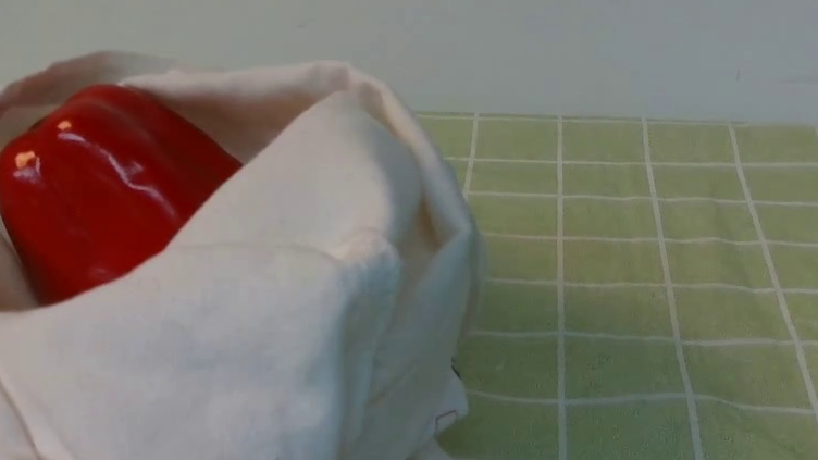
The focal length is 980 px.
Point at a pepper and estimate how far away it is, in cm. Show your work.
Pixel: (113, 168)
Opposite edges: (15, 248), (186, 121)
Size in the image = sqrt((186 - 15)^2 + (248 - 121)^2) = 213 px
Real size: about 6.8 cm
Distance from the camera = focal length * real size / size in the image = 980 * 6.8 / 213 = 31.3 cm
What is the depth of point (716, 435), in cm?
36.1
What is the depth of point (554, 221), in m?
0.49
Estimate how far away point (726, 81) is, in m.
0.56
